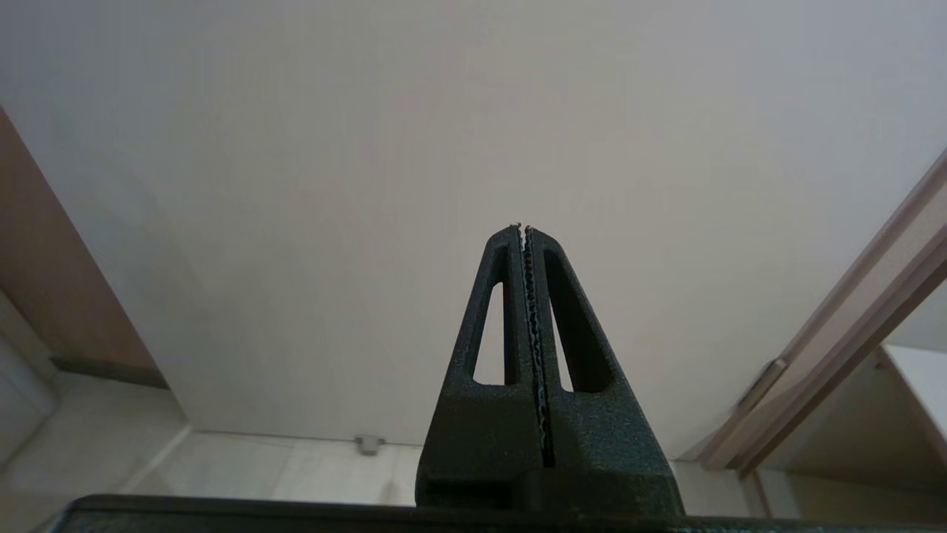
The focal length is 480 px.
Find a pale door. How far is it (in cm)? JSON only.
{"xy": [473, 149], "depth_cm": 47.7}
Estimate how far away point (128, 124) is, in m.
0.485
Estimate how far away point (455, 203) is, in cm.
52.6
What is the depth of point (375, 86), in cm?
43.9
